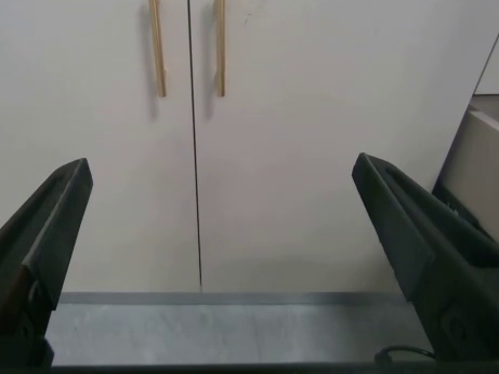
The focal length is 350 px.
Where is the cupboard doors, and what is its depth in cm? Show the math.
Location: (307, 147)
Endpoints: (197, 138), (452, 138)
Span in pixels = 452 − 197 = 255 px
True span ≈ 40.7 cm
Depth = focal length × true span / span in pixels = 350 × 40.7 / 255 = 55.9 cm
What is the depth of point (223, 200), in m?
0.633
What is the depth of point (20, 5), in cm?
45.9
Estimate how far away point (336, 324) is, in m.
0.816
